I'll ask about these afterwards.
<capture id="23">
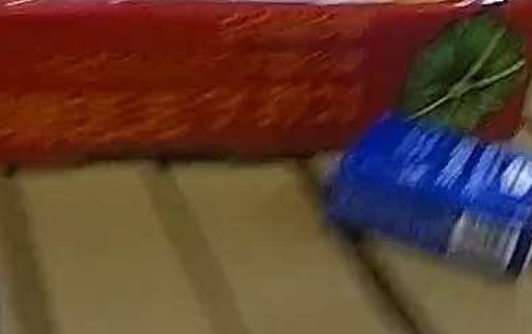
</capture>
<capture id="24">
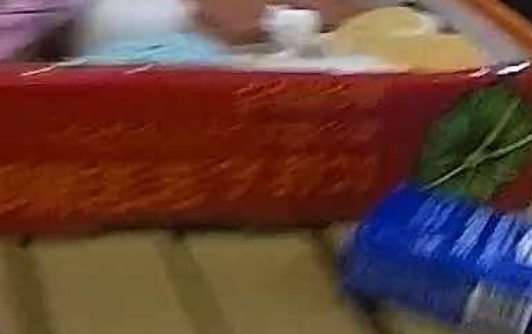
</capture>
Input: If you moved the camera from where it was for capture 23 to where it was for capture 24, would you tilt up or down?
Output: up
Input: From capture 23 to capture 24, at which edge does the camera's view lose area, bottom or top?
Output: bottom
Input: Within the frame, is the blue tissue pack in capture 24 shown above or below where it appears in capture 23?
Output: below
